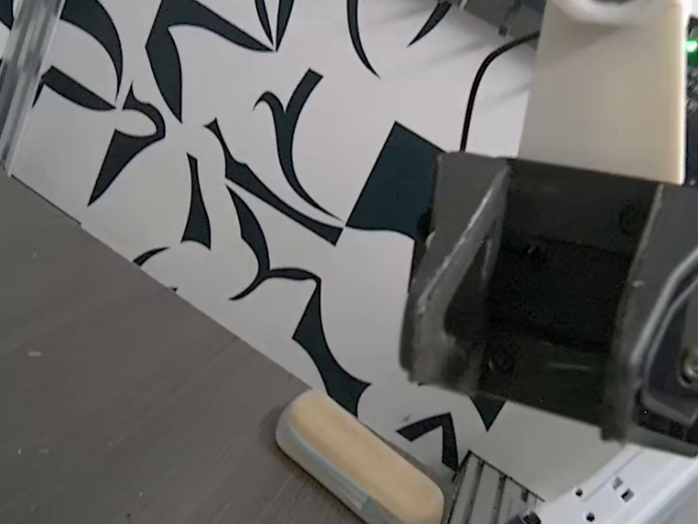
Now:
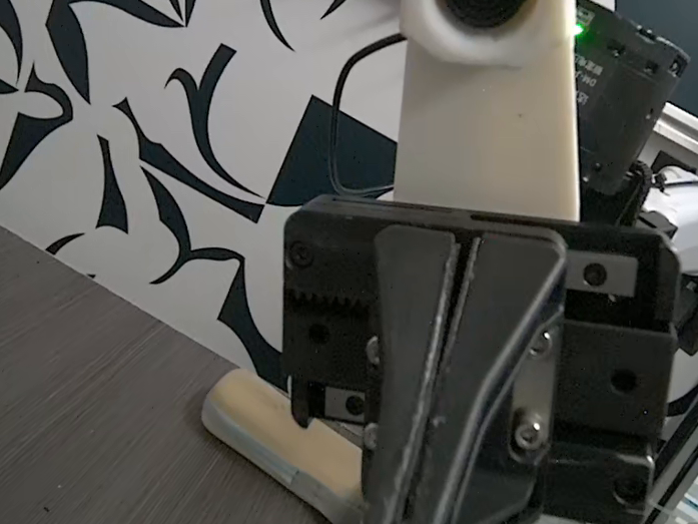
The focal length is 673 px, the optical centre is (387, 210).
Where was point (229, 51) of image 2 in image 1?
[316, 76]
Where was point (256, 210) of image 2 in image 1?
[335, 233]
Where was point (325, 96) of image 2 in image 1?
[408, 122]
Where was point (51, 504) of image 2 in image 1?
[132, 510]
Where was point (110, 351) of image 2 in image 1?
[190, 363]
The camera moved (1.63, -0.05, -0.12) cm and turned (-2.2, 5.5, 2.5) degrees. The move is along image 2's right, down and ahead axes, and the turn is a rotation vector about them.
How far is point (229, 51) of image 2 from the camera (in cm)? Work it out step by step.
Match in image 1: (316, 76)
Lens distortion: small, but non-square pixels can throw off triangulation
Depth by eye ≈ 77.2 cm
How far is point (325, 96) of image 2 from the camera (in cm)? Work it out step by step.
Match in image 1: (408, 122)
Lens distortion: small, but non-square pixels can throw off triangulation
Depth by eye ≈ 76.1 cm
